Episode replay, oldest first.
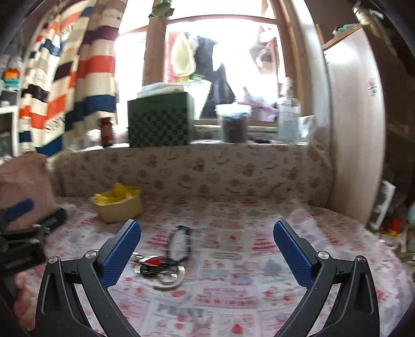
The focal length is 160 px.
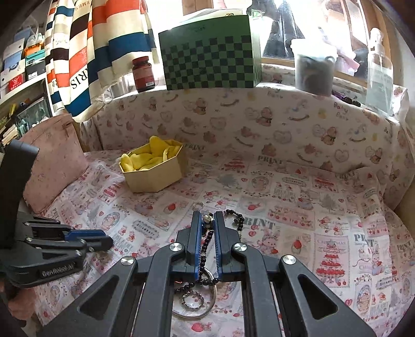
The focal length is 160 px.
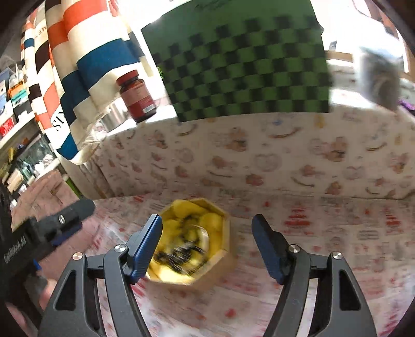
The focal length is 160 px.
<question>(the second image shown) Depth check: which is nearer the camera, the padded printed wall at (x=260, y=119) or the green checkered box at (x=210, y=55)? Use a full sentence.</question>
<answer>The padded printed wall at (x=260, y=119) and the green checkered box at (x=210, y=55) differ in depth, and the closer of them is the green checkered box.</answer>
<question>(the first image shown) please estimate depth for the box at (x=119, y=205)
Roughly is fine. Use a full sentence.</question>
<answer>The box at (x=119, y=205) is at a depth of 0.28 meters.</answer>
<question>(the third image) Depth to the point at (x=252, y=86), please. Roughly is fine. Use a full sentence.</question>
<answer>The scene depth at the point at (x=252, y=86) is 0.13 meters.</answer>
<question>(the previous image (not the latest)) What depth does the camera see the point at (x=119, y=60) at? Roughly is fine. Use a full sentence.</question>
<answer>The scene depth at the point at (x=119, y=60) is 0.29 meters.</answer>
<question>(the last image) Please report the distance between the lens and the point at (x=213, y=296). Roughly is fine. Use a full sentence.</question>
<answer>The point at (x=213, y=296) appears at a camera distance of 0.14 meters.</answer>
